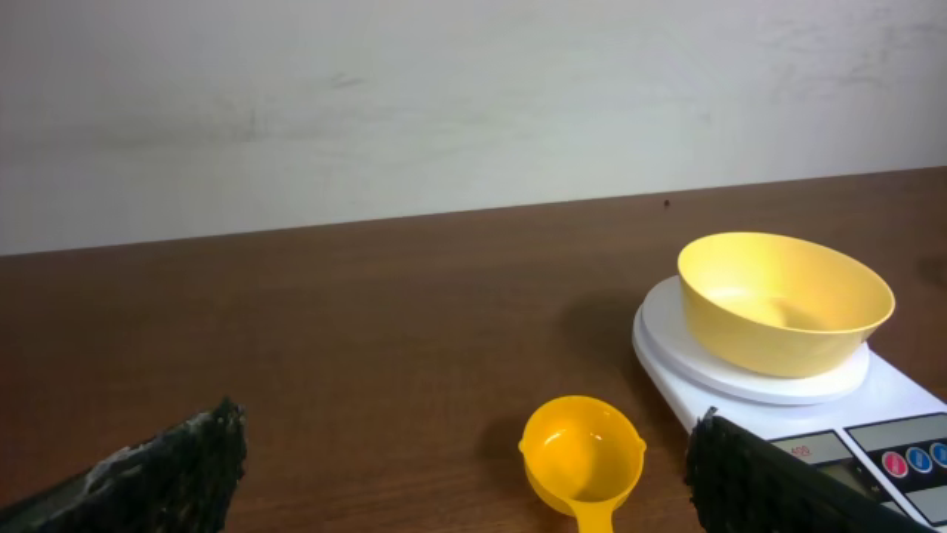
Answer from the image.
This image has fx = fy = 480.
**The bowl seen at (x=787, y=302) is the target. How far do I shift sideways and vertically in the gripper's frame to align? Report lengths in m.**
0.230 m right; 0.105 m down.

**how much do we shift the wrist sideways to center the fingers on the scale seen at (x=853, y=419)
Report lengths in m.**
0.225 m right.

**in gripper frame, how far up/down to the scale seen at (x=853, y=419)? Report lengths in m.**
0.132 m down.

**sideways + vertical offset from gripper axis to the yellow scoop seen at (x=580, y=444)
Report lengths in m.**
0.063 m right; 0.144 m down.

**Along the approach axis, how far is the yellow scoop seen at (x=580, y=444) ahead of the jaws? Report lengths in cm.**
13.5 cm.

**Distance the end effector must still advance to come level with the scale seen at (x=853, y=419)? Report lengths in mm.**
142 mm.

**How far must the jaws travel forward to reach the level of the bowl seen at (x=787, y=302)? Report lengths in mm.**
232 mm.

